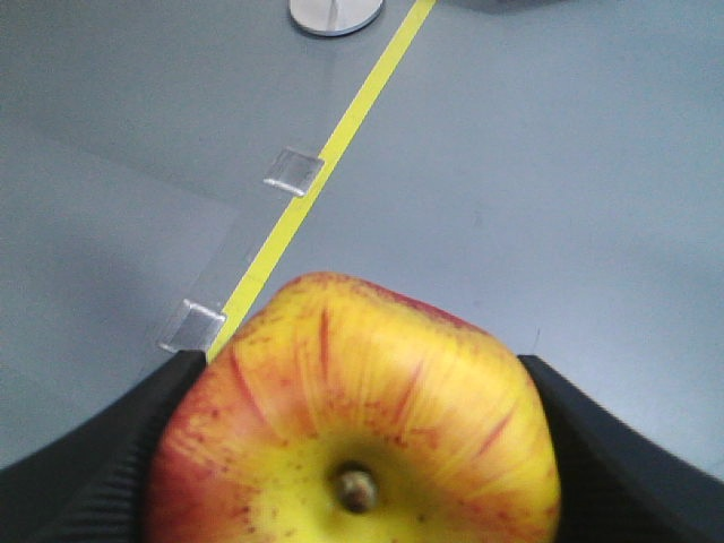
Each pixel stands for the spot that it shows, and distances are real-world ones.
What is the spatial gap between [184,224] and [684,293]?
1.041 metres

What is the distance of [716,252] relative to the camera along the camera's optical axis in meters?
0.975

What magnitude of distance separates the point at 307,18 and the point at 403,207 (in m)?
0.665

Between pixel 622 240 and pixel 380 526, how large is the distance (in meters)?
1.007

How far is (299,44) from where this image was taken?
154.5cm

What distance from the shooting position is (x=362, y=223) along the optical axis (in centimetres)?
125.4

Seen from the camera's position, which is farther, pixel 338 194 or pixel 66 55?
pixel 66 55

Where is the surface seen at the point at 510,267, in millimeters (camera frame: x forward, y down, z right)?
(1152, 30, 308)

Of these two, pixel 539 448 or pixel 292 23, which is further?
pixel 292 23

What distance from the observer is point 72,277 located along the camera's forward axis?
1.297 meters

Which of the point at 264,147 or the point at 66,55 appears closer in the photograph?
the point at 264,147

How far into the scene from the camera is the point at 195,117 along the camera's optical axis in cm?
147.5

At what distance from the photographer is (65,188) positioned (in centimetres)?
142.7

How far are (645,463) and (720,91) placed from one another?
148.0cm

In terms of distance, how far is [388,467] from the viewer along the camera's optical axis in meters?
0.098

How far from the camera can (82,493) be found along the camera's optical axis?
67 mm

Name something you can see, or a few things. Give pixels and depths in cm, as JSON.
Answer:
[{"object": "apple", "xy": [341, 375], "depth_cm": 8.9}]

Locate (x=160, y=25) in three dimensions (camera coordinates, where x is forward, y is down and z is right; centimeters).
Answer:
(166.9, -67.4, -59.4)
